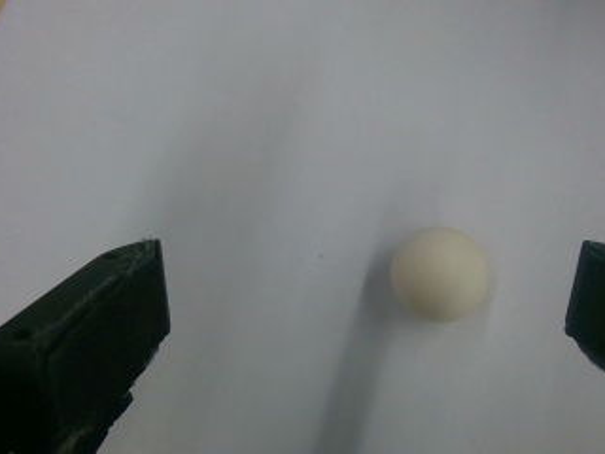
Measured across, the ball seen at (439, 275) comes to 4 centimetres.
